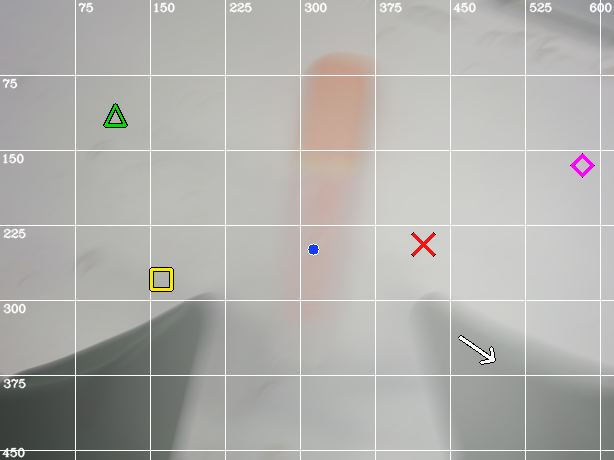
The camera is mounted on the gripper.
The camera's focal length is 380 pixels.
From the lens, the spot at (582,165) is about 16 centimetres away.
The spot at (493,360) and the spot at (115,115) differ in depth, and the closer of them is the spot at (493,360).
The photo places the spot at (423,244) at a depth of 15 centimetres.
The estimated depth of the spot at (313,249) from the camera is 14 centimetres.
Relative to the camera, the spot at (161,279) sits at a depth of 15 centimetres.
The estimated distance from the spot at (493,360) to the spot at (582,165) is 11 centimetres.
